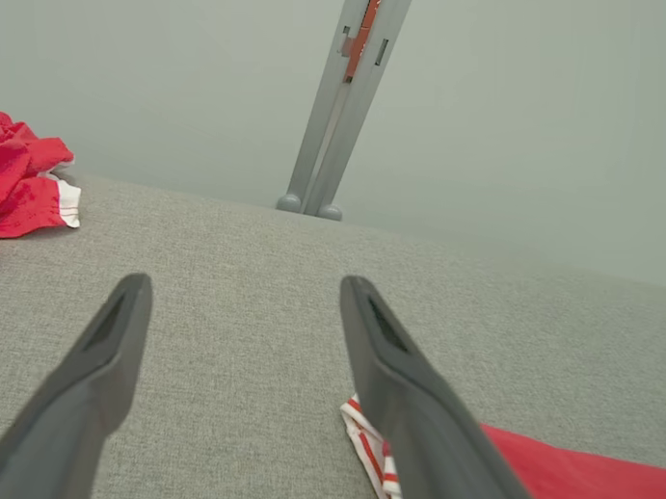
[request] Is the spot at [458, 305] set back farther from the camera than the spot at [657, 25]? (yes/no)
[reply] No.
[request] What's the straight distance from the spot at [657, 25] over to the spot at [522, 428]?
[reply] ~68.9 centimetres.
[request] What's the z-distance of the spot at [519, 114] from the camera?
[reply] ~77.7 centimetres.
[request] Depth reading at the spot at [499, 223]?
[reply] ~88.8 centimetres.
